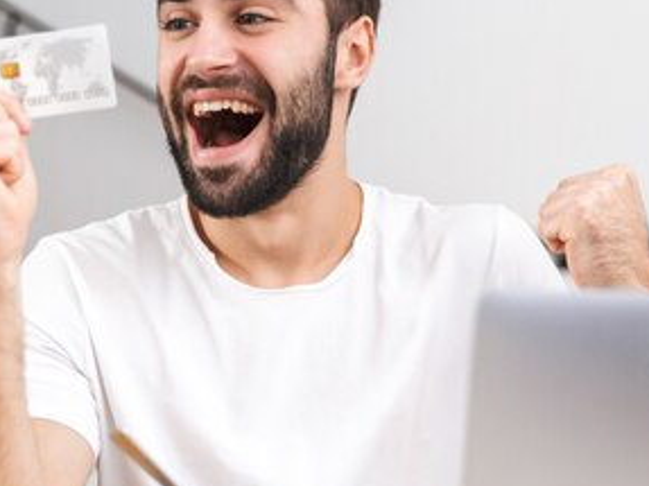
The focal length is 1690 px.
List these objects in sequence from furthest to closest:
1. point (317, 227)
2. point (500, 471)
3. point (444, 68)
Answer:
point (444, 68) → point (317, 227) → point (500, 471)

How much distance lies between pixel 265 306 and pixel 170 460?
0.68 ft

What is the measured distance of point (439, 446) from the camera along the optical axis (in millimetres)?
1752

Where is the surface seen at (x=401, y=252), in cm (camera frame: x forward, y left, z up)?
(189, -9, -1)

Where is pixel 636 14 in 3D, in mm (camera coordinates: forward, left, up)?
(4066, -743, 543)

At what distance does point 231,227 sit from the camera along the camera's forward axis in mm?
1899

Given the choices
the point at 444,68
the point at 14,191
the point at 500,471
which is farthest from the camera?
the point at 444,68

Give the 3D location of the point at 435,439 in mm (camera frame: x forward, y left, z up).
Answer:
(1753, -115, -204)

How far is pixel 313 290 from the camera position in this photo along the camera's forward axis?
1834 millimetres

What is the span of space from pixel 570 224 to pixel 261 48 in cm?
52

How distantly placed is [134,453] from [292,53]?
935mm

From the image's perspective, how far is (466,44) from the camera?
13.8 ft

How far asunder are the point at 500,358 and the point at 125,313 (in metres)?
1.09

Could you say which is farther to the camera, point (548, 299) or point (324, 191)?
point (324, 191)

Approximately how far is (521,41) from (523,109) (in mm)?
167

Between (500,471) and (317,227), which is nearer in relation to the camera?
(500,471)

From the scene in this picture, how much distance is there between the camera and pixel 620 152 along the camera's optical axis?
405cm

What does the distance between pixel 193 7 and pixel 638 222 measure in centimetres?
61

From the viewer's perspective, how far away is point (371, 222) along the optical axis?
191 cm

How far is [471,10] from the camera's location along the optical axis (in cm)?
422

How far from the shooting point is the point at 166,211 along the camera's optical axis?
1927 millimetres

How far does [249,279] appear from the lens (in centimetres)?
188

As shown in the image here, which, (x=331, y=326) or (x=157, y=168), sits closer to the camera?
(x=331, y=326)
